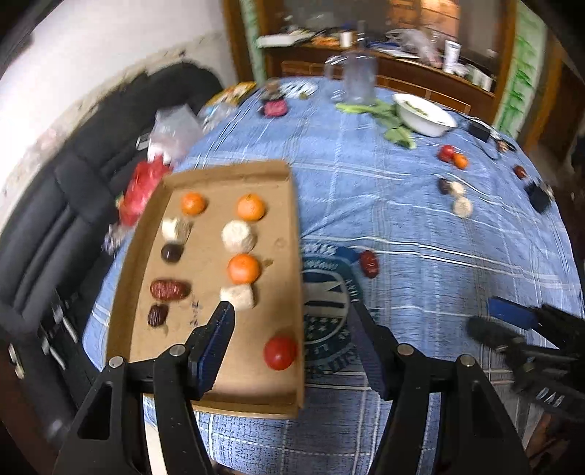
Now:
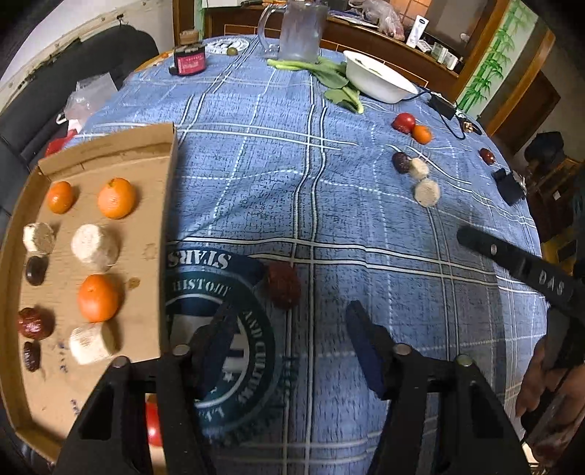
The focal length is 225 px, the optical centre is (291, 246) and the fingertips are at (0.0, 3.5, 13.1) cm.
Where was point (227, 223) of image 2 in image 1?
[332, 227]
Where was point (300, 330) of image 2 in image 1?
[380, 293]
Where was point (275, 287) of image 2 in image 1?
[364, 266]
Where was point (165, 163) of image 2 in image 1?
[282, 187]
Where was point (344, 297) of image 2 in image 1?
[407, 273]
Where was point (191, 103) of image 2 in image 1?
[288, 143]
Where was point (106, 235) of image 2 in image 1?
[250, 230]
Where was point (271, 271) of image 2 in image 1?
[362, 256]
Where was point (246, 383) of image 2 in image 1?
[345, 325]
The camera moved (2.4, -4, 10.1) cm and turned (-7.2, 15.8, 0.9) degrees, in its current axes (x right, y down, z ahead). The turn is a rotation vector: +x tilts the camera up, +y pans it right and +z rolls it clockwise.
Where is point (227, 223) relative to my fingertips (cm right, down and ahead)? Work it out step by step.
Same point in image 1: (332, 227)
Lens distortion: small
Corrected for the turn = (332, 227) rotated by (7.2, -15.8, -0.9) degrees = (269, 198)
Shift in x = 269 - 227 = 42 px
Pixels from centre = 269 - 291 = -22 px
Depth = (focal length * move right - pixels from centre * move ahead) / shift = (225 * 2.4 - (-22) * 10.1) / 42 = (540 - (-222.2)) / 42 = 762.2 / 42 = 18.1 cm
Right of the camera: about -5.3 cm
Down from the camera: about -1.9 cm
Offset = (right, down, depth) - fingertips = (-5.3, -1.9, 18.1) - (0.0, 3.5, 13.1) = (-5.3, -5.4, 5.0) cm
Would the fingertips close on that exact spot? no
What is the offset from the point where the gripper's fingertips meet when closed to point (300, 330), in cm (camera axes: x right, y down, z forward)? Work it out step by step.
Same point in image 1: (380, 293)
Lens distortion: small
Corrected for the turn = (380, 293) rotated by (7.2, -15.8, -0.9) degrees = (313, 261)
Shift in y = 261 - 330 = -69 px
Pixels from centre = 261 - 246 = 15 px
Depth = (focal length * move down - pixels from centre * move ahead) / shift = (225 * (-4) - 15 * 10.1) / (-69) = (-900 - 151.5) / (-69) = -1051.5 / (-69) = 15.2 cm
Right of the camera: about 0.6 cm
Down from the camera: about 6.0 cm
Offset = (right, down, depth) - fingertips = (0.6, 6.0, 15.2) - (0.0, 3.5, 13.1) = (0.6, 2.5, 2.1) cm
Would the fingertips close on that exact spot? no
